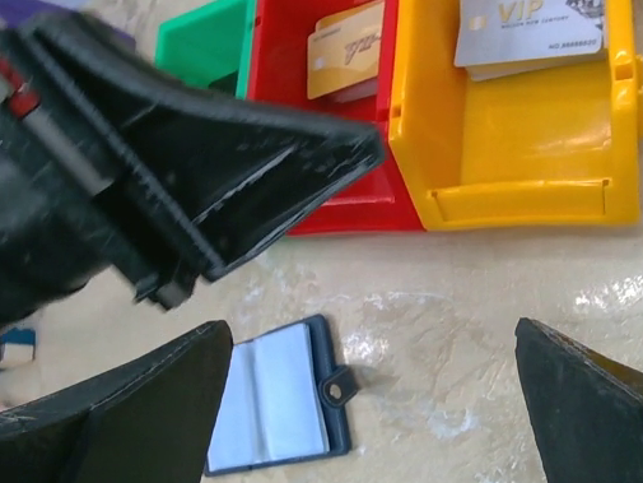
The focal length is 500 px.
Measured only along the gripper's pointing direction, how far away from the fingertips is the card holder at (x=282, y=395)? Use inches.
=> about 3.5 in
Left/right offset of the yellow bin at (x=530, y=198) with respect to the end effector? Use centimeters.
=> right by 8.4 cm
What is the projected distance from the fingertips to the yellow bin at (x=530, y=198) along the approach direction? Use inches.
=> about 4.7 in
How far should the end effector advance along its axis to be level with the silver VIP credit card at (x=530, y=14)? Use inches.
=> about 8.5 in
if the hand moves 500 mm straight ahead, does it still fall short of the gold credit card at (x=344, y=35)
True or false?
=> false
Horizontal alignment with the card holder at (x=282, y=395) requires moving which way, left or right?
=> left
